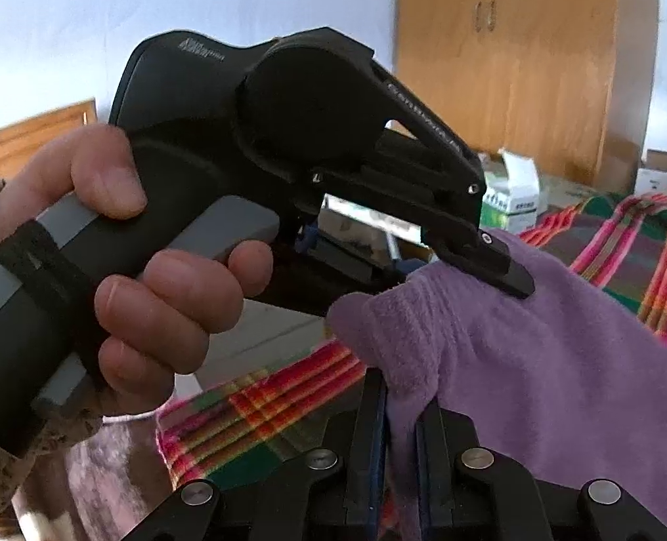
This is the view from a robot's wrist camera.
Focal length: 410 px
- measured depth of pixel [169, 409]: 0.218 m
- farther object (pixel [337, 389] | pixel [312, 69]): pixel [337, 389]
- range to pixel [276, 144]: 0.113 m
